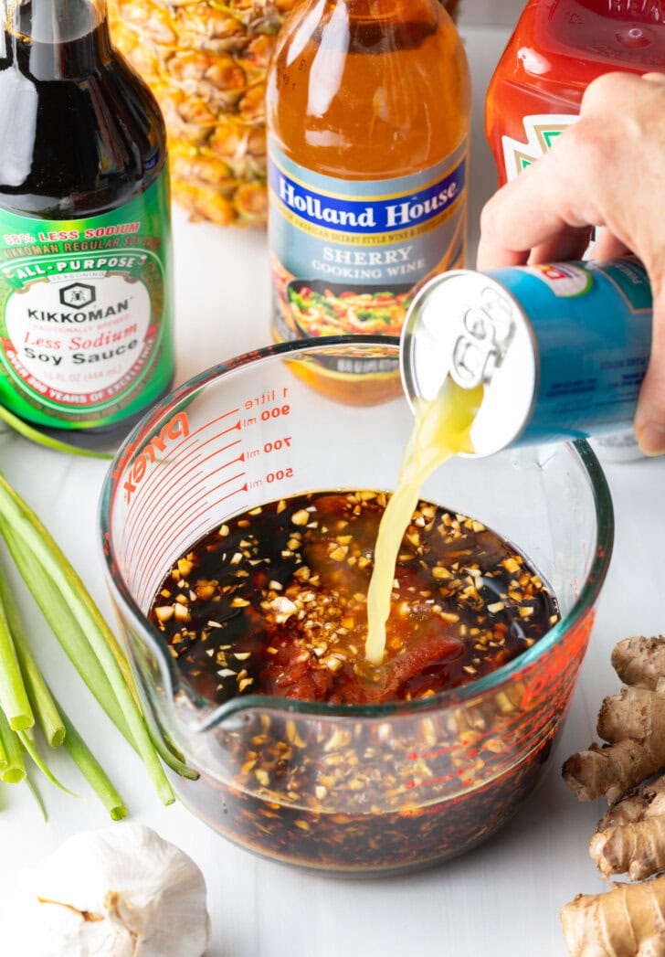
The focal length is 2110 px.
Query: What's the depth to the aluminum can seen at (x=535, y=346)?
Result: Somewhere near 58.2 centimetres.
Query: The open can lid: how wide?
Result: 5.1 centimetres
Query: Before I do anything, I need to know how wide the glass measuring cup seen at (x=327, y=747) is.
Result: Around 15.1 centimetres across.
